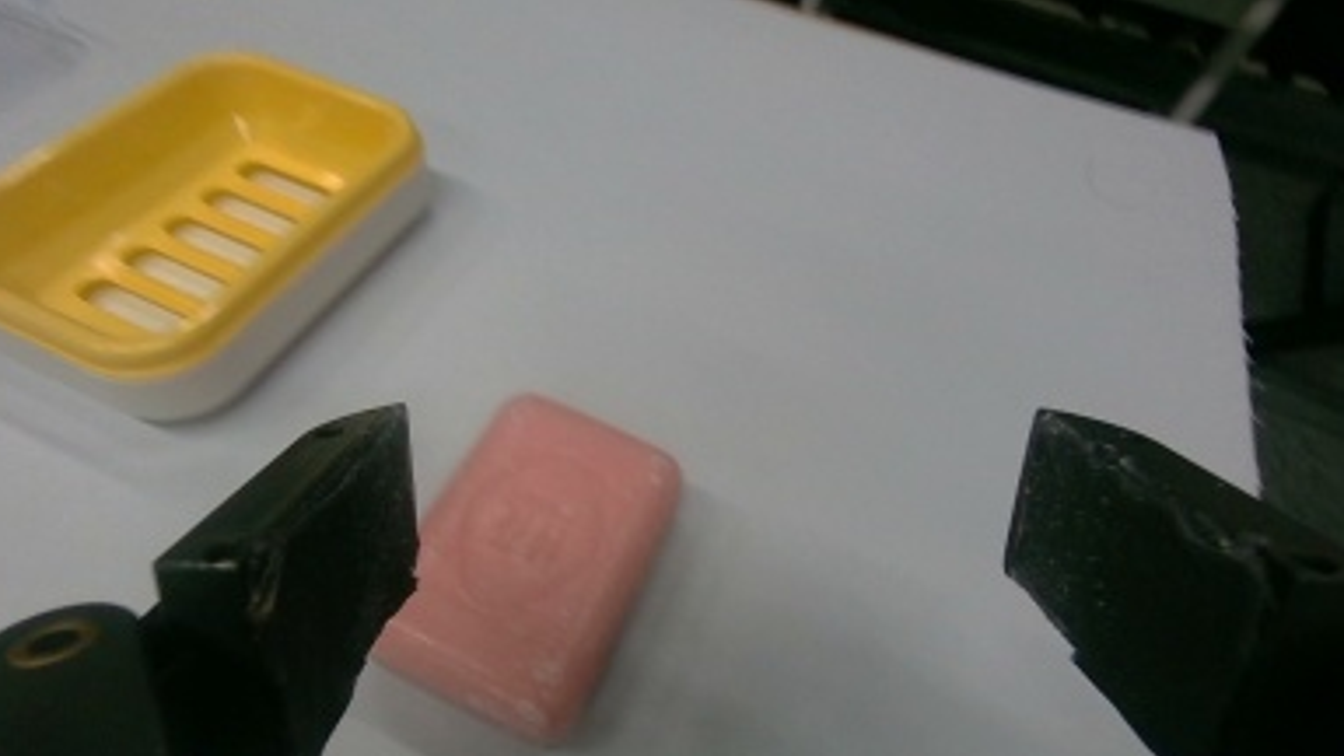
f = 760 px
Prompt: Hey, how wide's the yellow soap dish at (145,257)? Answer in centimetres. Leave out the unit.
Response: 13.3

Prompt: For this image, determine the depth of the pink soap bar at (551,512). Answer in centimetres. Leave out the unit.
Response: 17.9

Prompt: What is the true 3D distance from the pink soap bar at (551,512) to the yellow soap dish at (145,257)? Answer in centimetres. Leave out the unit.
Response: 16.7

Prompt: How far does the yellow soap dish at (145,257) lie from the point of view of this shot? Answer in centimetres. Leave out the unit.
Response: 24.0

